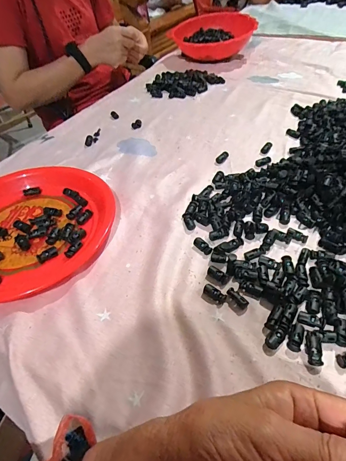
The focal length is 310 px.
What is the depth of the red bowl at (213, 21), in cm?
91.2
